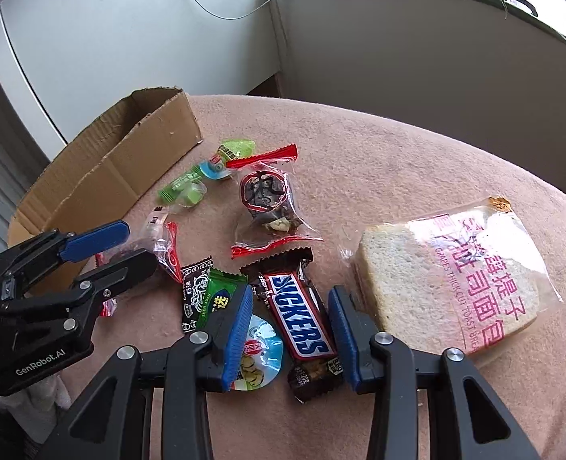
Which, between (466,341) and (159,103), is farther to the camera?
(159,103)

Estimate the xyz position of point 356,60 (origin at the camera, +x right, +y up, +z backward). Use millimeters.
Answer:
(191, 445, -517)

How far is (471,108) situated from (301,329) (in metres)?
0.661

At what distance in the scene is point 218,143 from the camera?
24.2 cm

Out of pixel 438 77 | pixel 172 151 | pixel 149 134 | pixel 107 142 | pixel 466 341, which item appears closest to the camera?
pixel 466 341

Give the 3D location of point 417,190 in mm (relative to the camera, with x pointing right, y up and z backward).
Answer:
(101, 30, -165)

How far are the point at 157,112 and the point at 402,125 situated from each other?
23.5 cm

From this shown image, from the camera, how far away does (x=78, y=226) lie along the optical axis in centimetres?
16.2

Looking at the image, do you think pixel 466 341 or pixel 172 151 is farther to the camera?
pixel 172 151

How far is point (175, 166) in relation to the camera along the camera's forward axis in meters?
0.234

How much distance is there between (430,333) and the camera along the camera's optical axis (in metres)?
0.083

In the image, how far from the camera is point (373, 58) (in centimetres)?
48.7

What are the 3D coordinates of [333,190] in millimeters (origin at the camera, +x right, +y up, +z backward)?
(37, 29, -179)

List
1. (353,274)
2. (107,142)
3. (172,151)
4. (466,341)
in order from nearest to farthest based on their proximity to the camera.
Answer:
1. (466,341)
2. (353,274)
3. (172,151)
4. (107,142)

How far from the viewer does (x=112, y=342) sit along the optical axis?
135 mm

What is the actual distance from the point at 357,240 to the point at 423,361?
0.095 m

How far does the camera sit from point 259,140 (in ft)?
0.748

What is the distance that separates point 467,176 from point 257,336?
7.92 inches

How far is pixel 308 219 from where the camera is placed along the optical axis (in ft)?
0.551

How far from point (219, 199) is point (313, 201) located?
75mm

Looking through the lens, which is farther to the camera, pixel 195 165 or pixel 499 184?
pixel 195 165

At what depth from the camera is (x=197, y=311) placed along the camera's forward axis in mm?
137

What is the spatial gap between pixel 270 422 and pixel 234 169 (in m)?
0.170
